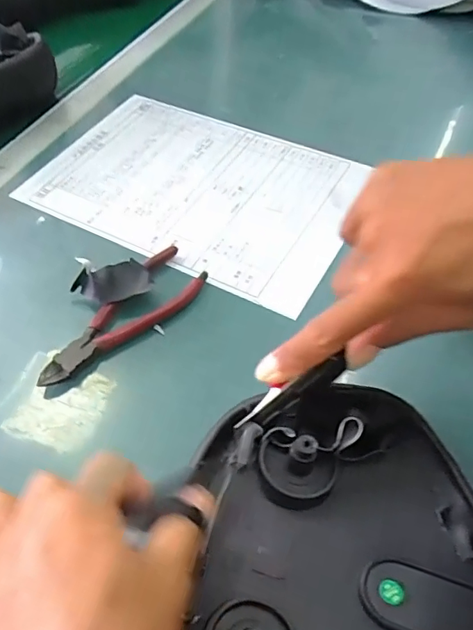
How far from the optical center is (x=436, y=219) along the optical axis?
212 millimetres

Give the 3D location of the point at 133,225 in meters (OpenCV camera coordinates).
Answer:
(-0.094, -0.079, 0.444)

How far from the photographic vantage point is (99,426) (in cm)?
31.5

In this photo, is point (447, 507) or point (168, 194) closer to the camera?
point (447, 507)

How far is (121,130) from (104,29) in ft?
1.116

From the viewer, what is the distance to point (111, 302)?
36.8 cm

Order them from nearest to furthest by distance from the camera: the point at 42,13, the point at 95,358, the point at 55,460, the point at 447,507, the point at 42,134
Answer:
the point at 447,507 → the point at 55,460 → the point at 95,358 → the point at 42,134 → the point at 42,13

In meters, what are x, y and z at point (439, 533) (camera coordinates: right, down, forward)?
(0.095, 0.105, 0.241)

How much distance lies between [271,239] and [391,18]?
1.585 feet

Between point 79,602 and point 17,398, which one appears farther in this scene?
point 17,398

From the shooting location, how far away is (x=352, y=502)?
25.2 centimetres

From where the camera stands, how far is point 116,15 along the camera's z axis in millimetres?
768

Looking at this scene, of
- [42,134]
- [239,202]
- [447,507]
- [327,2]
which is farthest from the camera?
[327,2]

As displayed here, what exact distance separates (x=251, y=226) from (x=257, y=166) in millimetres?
90

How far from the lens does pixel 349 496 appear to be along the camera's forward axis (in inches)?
9.99

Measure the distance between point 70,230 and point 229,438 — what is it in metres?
0.265

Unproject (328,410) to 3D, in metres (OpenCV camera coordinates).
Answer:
(0.048, 0.052, 0.270)

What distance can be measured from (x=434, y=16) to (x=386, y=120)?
0.435 feet

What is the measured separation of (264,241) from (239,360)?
0.124 meters

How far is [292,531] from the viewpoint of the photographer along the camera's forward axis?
245 millimetres

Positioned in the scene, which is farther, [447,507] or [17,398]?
[17,398]

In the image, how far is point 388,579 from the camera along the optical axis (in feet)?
0.749

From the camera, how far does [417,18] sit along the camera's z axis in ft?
2.397
